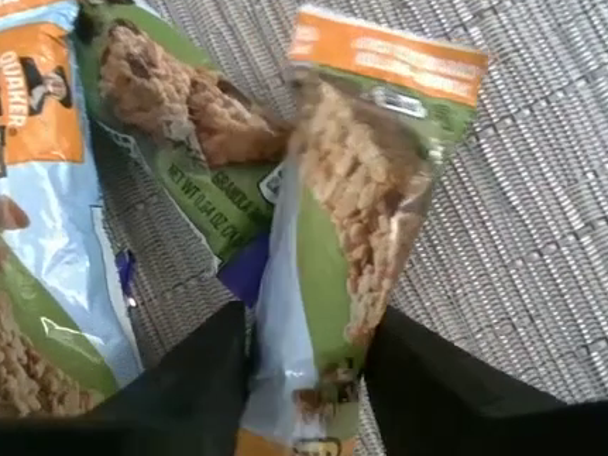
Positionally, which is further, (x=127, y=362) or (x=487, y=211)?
(x=487, y=211)

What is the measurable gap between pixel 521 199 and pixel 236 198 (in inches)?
2.66

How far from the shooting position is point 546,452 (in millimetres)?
47

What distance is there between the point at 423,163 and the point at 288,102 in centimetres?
4.5

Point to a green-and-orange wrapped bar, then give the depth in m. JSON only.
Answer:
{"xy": [350, 196], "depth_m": 0.084}

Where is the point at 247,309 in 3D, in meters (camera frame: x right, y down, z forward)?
(-0.013, 0.019, 0.104)

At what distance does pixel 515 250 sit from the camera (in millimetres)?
114

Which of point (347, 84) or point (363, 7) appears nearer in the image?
point (347, 84)

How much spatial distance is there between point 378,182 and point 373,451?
0.236ft

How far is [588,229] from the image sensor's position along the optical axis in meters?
0.11

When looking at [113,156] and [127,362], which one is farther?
[113,156]

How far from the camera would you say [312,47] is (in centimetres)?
9.3

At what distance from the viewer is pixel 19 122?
88 millimetres

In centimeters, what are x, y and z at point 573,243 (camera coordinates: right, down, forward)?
(6.3, 0.4, 11.3)

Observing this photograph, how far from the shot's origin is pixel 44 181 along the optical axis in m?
0.09

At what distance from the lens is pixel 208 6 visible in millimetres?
119

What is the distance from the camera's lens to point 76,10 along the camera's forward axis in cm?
9.6

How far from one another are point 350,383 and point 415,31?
84 mm
